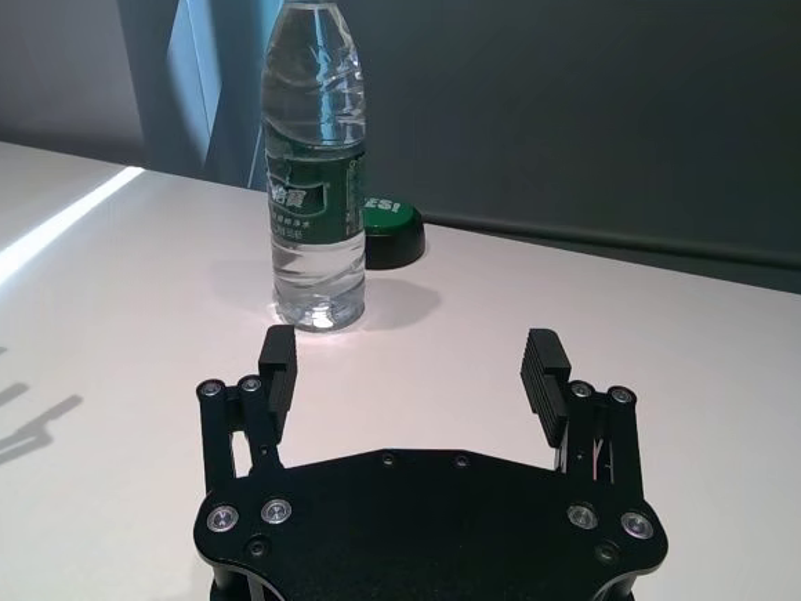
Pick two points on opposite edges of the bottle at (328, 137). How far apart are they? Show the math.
Physical size ≈ 5.5 cm
Edges: (266, 141), (364, 136)
Size in the image = √((364 - 266)² + (141 - 136)²) = 98 px
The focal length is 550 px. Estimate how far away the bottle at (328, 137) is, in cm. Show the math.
Distance from the camera = focal length · physical size / size in the image = 550 · 5.5 / 98 = 30.9 cm
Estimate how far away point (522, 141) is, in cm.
96.4
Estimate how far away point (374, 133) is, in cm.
102.4
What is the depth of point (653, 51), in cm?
84.6
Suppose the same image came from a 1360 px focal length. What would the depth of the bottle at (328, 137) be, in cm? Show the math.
Distance from the camera = focal length · physical size / size in the image = 1360 · 5.5 / 98 = 76.3 cm
